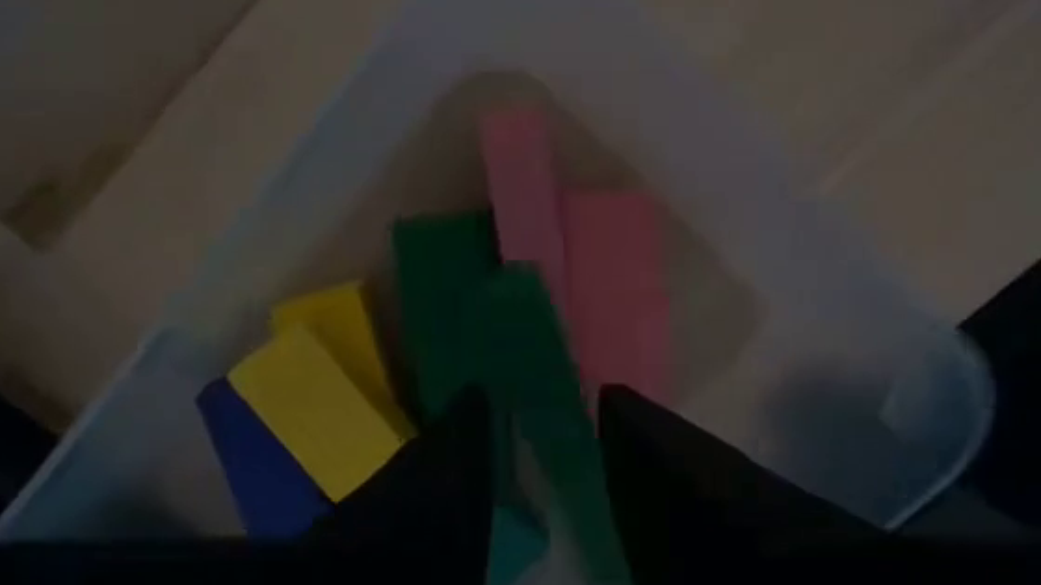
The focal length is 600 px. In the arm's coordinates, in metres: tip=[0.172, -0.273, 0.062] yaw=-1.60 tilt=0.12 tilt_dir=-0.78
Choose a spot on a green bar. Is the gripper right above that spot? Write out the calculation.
Green bar: pixel (536, 400)
Where the gripper would land: (525, 343)
Gap right in the image ≈ 0.003 m
Gap up in the image ≈ -0.015 m
Image right, in the arm's axes = (cos(yaw), sin(yaw)) = (cos(-1.60), sin(-1.60)) = (-0.029, -1.000)
Image up, in the arm's axes = (-sin(yaw), cos(yaw)) = (1.000, -0.029)
Move = gap right × image right + gap up × image up = 0.003 × (-0.029, -1.000) + (-0.015) × (1.000, -0.029) = (-0.015, -0.003) m
New position = tip + move = (0.172, -0.273) + (-0.015, -0.003) = (0.157, -0.276) m
Distance to move = √((-0.015)² + (-0.003)²) = 0.015 m
Lined up (within 0.02 m)? 0.015 < 0.02, so yes
